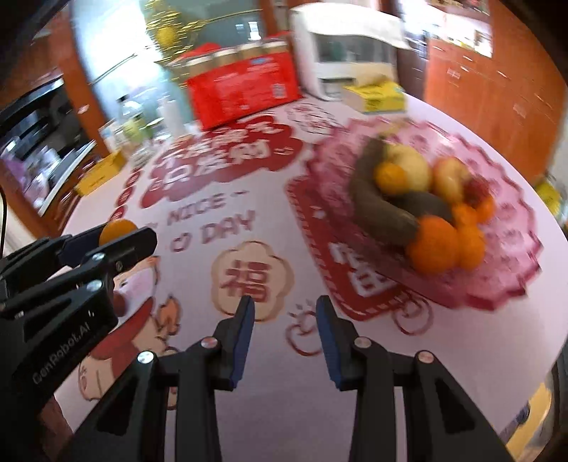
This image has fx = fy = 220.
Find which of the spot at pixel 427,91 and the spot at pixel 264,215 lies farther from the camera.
the spot at pixel 427,91
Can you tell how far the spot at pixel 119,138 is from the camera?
47.6 centimeters
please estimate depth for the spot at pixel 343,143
23.5 centimeters
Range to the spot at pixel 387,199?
17.4 centimeters
